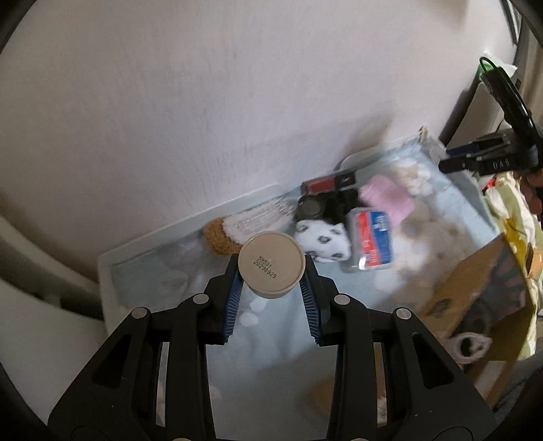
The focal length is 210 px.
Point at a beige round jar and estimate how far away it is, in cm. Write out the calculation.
Pixel: (270, 261)
Opposite edges: (249, 239), (293, 288)
Size in pixels = √((293 - 249)² + (288 - 239)²) = 66 px
Physical size ≈ 3.3 cm
Distance from the camera = focal length · physical size / size in pixels = 210 · 3.3 / 66 = 10.5 cm
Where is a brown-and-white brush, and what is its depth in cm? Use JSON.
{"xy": [238, 227], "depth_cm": 23.1}
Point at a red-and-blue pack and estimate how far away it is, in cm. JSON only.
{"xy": [372, 239], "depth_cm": 23.1}
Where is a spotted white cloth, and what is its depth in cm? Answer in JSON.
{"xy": [322, 241], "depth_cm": 22.6}
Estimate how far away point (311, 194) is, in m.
0.265
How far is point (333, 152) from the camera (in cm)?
24.7
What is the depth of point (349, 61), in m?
0.144
